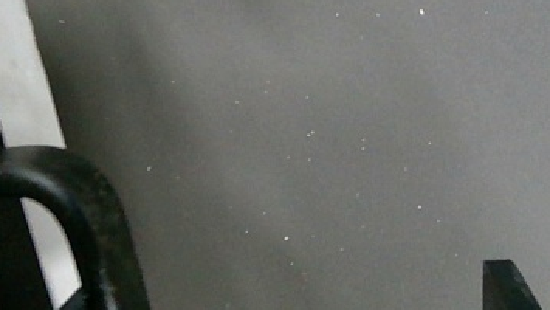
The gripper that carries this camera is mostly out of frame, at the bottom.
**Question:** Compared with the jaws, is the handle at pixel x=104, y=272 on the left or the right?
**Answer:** left

